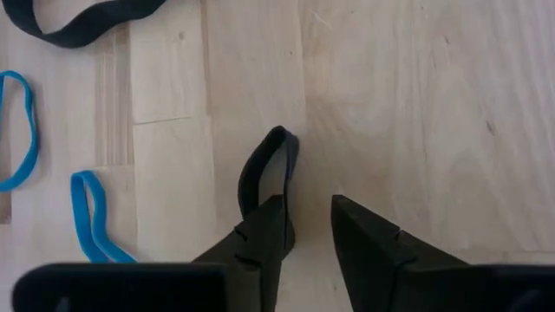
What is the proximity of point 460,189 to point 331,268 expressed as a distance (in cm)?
6.1

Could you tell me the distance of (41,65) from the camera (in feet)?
0.569

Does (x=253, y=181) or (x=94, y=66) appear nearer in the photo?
(x=253, y=181)

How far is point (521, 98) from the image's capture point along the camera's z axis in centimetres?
10.4

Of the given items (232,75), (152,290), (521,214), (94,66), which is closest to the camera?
(152,290)

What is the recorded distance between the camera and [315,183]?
0.123 metres

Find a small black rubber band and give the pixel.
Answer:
[266,169]

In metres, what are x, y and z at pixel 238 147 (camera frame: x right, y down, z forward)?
(-0.019, -0.005, 0.135)

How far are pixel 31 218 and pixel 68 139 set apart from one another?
0.056m

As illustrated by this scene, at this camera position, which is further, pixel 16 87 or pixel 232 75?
pixel 16 87

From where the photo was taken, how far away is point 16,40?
180 mm

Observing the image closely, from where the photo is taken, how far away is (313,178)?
0.405 feet

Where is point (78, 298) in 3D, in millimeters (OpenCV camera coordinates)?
(-26, 18, 36)

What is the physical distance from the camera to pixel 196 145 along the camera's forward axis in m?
0.141

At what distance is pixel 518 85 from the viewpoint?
0.104m

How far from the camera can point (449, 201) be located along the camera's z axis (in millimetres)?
109

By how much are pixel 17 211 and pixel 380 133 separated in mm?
220

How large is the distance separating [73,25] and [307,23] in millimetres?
132
